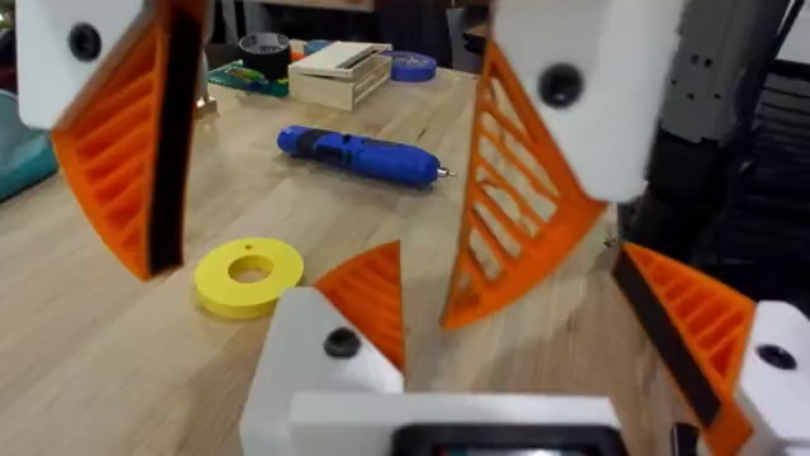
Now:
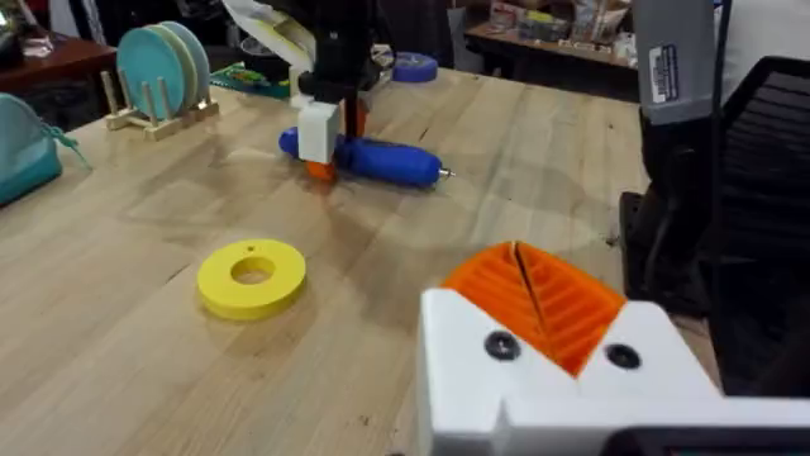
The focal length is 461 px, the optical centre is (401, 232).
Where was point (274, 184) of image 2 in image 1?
[272, 182]
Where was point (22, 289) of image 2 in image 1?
[18, 286]
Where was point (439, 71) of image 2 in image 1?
[438, 71]
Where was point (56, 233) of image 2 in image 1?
[52, 231]
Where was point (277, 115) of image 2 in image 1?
[276, 114]
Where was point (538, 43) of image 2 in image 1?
hidden
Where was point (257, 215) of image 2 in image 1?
[255, 214]
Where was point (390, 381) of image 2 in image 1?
hidden
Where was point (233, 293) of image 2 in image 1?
[231, 291]
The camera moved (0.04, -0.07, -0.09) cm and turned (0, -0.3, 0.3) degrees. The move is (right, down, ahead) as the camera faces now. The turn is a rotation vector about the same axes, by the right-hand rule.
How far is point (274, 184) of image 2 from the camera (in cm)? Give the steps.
Same point in image 1: (272, 182)
Lens distortion: small
Corrected for the turn = (272, 182) rotated by (0, 0.3, -0.3) degrees = (274, 183)
Parallax in y = 183 - 184 = -1 px, too small to triangulate
Estimated depth ≈ 54.3 cm
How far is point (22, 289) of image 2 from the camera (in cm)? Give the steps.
Same point in image 1: (18, 286)
Lens distortion: small
Corrected for the turn = (18, 286) rotated by (0, 0.3, -0.3) degrees = (22, 288)
Parallax in y = 288 - 289 = -1 px, too small to triangulate
Estimated depth ≈ 37.9 cm
